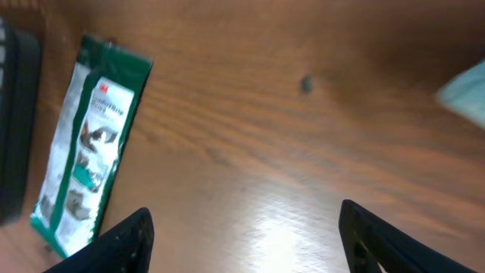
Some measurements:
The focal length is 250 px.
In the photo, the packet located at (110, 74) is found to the left of the gripper.
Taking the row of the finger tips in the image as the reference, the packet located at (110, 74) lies above it.
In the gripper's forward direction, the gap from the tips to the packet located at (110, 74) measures 222 mm.
